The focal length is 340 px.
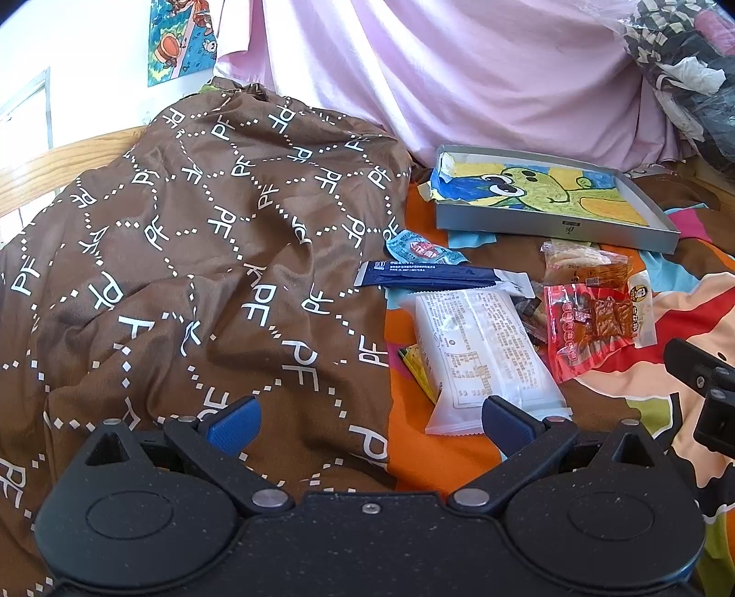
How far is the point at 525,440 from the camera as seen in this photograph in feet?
0.32

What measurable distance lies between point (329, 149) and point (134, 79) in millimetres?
677

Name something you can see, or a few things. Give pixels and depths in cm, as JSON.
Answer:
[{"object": "small teal packet", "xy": [418, 250], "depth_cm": 38.6}, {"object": "brown quilt", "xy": [183, 253], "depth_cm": 28.1}, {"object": "dark blue sachet", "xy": [426, 274], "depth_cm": 33.6}, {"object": "white wrapped bar", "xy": [486, 358], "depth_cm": 23.3}]

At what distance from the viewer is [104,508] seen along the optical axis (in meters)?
0.04

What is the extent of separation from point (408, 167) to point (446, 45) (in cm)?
31.2

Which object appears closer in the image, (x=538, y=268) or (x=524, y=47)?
(x=538, y=268)

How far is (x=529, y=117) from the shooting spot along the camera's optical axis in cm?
50.7

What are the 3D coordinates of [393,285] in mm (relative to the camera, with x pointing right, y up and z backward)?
(22, 31, -328)

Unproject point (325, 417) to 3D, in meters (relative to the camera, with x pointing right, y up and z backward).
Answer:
(-0.027, -0.059, -0.197)

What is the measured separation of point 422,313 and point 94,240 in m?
0.28

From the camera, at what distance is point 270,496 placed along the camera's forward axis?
6.1 cm

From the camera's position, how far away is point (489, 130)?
1.729 feet

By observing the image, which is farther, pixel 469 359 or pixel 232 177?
pixel 232 177

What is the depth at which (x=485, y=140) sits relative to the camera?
0.54m

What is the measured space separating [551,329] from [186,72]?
0.86 m

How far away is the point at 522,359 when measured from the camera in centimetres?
23.1

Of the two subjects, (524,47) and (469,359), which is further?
(524,47)

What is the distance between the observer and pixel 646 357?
268mm
